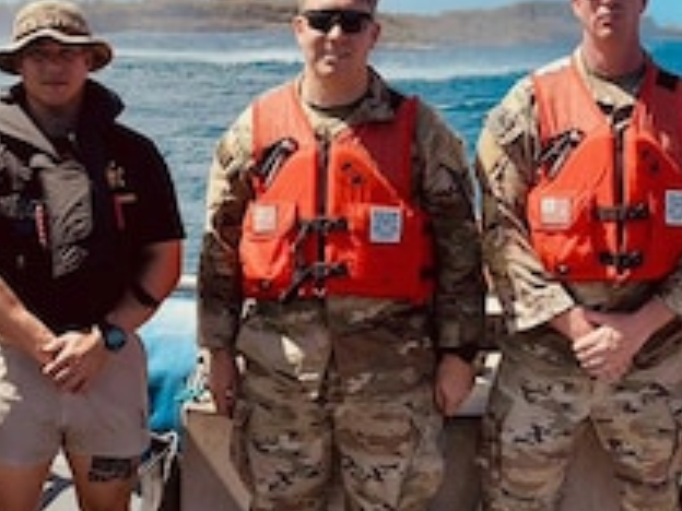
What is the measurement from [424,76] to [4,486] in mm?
49947

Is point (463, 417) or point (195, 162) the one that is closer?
point (463, 417)

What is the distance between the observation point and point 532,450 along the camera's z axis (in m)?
3.10

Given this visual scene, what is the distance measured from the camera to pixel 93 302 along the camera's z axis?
308 centimetres

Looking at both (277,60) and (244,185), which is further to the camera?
(277,60)

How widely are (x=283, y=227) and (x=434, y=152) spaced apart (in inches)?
17.3

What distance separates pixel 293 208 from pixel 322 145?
18cm

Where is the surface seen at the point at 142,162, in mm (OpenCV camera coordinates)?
(-545, -258, 3169)

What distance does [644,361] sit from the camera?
3.07m

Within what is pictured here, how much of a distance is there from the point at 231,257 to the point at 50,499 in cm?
244

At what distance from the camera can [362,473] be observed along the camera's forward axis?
308 cm

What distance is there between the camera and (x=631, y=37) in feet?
9.99

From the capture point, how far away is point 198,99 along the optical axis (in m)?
37.9

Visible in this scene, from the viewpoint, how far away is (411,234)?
9.77 feet

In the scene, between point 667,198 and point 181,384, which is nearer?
point 667,198

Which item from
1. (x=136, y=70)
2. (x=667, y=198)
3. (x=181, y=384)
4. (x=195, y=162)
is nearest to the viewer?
(x=667, y=198)

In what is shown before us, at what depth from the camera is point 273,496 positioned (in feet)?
10.3

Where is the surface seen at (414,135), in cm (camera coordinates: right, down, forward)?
(19, -31, 302)

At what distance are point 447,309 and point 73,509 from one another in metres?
2.51

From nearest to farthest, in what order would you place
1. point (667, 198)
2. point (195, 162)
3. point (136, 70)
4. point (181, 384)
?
point (667, 198), point (181, 384), point (195, 162), point (136, 70)

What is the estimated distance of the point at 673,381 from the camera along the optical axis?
3.09 m

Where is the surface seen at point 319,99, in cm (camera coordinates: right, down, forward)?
(-6, -41, 303)

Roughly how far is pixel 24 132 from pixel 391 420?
1225mm
